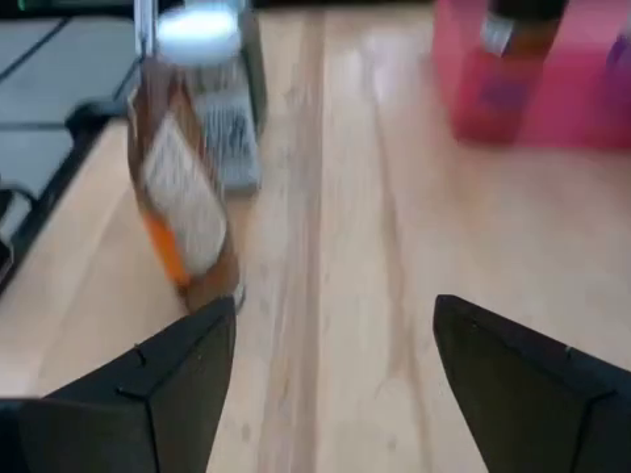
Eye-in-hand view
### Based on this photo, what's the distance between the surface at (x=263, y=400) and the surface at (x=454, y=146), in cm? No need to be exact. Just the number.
23

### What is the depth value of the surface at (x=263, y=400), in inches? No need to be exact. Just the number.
8

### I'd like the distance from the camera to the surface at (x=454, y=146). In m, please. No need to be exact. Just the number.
0.32

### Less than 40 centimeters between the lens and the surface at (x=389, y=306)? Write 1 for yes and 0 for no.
1

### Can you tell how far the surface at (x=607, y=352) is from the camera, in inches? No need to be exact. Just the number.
8

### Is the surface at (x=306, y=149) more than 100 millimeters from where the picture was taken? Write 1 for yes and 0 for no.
1

